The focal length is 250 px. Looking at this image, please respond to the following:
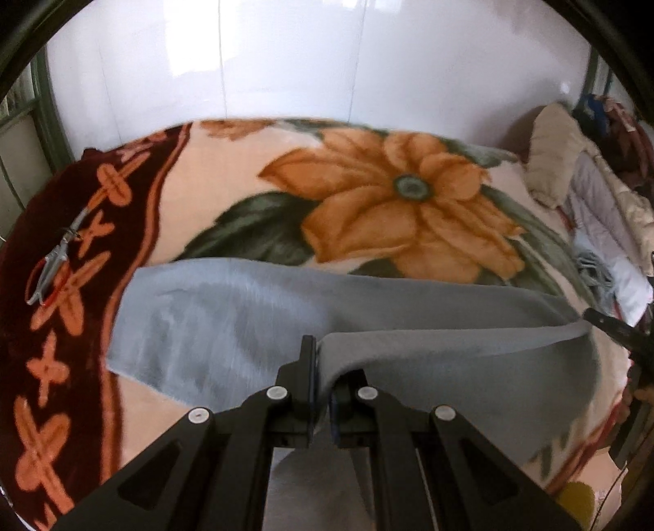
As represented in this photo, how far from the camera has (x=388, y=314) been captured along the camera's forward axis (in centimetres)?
23.6

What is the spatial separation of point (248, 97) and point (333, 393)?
2.161 ft

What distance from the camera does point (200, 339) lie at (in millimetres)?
208

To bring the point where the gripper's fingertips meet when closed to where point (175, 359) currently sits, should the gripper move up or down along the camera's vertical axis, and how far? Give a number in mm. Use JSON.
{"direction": "down", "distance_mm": 39}

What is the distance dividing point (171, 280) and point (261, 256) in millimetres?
109

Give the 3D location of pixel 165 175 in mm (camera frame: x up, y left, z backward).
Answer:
(183, 268, -358)

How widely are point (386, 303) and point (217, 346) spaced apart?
0.548 ft

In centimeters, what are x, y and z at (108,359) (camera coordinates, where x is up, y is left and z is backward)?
(-8.4, 21.7, -18.2)

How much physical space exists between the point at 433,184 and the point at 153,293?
18.89 inches

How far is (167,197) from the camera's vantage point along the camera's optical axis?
33.9cm

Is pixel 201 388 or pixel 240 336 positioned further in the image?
pixel 240 336

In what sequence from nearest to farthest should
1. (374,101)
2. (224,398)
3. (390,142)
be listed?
(224,398)
(390,142)
(374,101)

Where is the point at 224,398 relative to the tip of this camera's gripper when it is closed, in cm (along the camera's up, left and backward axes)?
(-6.3, 7.5, -4.8)

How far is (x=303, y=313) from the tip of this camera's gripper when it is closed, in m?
0.104

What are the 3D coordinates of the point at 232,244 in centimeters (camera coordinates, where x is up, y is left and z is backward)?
(4.3, 10.5, -29.8)

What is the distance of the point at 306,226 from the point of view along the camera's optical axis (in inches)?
12.98

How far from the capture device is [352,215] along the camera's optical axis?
0.352 metres

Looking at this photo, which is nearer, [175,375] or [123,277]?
[175,375]

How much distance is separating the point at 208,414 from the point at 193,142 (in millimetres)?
510

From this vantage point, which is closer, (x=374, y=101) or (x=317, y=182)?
(x=317, y=182)

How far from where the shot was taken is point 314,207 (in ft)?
1.167

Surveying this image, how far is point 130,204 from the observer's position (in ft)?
1.069

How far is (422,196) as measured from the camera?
394 mm

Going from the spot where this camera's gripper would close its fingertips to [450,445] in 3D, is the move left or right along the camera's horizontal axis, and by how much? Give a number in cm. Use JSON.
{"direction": "right", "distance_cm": 3.6}

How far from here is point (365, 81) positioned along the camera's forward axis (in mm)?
487

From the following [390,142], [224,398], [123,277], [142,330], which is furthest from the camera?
[390,142]

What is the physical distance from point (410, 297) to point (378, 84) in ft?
1.929
